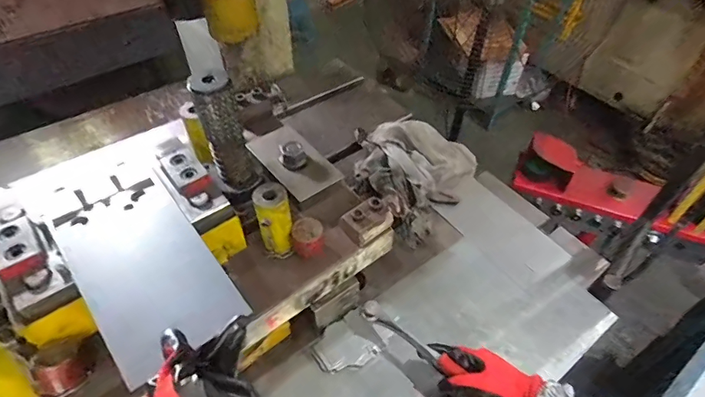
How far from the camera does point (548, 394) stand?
449mm

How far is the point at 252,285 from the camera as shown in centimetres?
53.8

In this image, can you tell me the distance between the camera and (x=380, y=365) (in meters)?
0.599

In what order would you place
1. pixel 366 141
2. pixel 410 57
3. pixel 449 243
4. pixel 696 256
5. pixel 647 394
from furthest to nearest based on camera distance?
1. pixel 410 57
2. pixel 647 394
3. pixel 696 256
4. pixel 366 141
5. pixel 449 243

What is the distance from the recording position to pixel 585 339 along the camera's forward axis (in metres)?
0.639

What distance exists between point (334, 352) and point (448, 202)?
0.352 m

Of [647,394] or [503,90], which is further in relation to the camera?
[503,90]

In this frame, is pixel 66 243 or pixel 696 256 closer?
pixel 66 243

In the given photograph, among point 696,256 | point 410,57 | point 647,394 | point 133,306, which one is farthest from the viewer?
point 410,57

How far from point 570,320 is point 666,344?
3.276ft

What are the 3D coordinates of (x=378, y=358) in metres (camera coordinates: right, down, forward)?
(0.038, 0.226, 0.604)

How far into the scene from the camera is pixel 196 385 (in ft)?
1.202

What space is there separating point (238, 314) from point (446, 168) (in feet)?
1.714

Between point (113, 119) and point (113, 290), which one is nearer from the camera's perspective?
point (113, 290)

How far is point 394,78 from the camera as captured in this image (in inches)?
103.42

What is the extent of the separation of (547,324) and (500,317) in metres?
0.075

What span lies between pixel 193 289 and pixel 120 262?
0.085 meters

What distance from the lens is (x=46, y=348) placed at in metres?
0.462

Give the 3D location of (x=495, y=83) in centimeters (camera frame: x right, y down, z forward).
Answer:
(80.9, -64.5, 237.2)

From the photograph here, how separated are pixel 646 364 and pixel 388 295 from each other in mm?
1232

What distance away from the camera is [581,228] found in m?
1.235

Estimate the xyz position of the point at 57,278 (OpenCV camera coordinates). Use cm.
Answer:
(-29.6, 8.1, 45.8)

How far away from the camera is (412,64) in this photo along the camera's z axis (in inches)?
95.98
